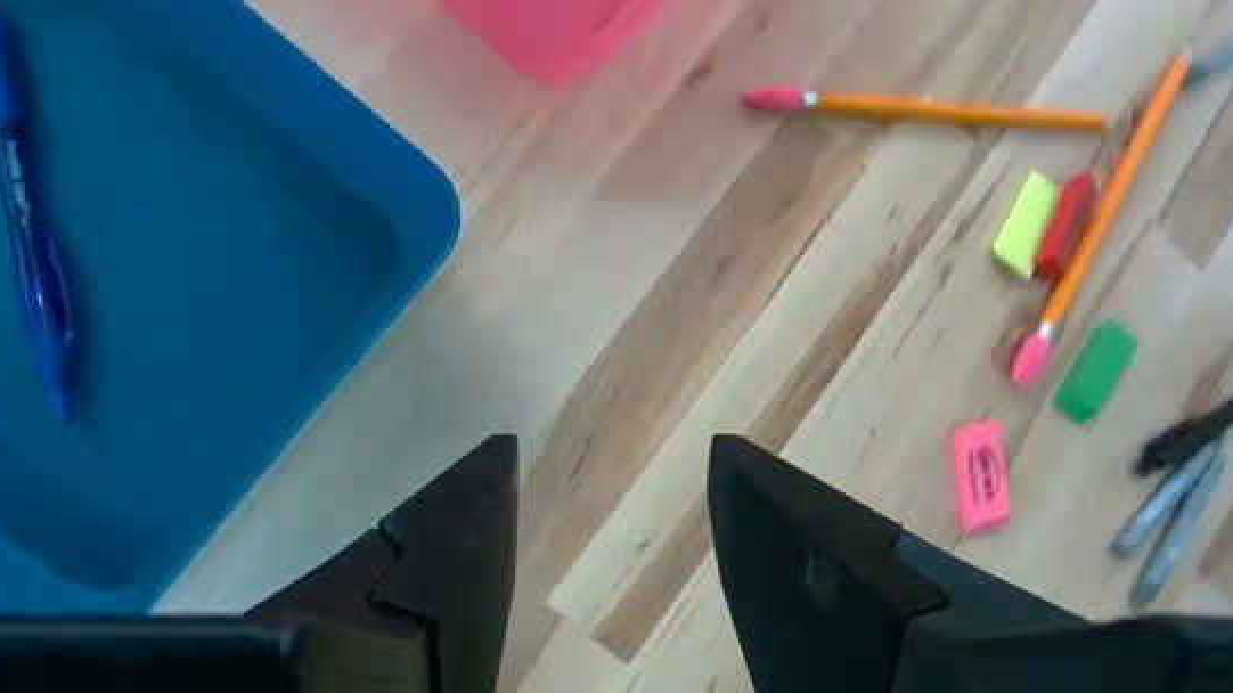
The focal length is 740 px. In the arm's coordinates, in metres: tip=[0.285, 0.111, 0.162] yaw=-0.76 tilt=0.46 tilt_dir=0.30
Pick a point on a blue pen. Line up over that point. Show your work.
Blue pen: at (26, 201)
Going straight down, the gripper lands at: (475, 418)
Error right in the image ≈ -0.151 m
Error up in the image ≈ 0.073 m
Image right, in the arm's axes = (cos(yaw), sin(yaw)) = (cos(-0.76), sin(-0.76)) = (0.725, -0.689)
Image up, in the arm's axes = (-sin(yaw), cos(yaw)) = (0.689, 0.725)
Move = error right × image right + error up × image up = -0.151 × (0.725, -0.689) + 0.073 × (0.689, 0.725) = (-0.059, 0.157) m
New position = tip + move = (0.285, 0.111) + (-0.059, 0.157) = (0.226, 0.268) m
Length of the move = √((-0.059)² + 0.157²) = 0.168 m
Already lined up (within 0.02 m)? 0.168 ≥ 0.02, so no
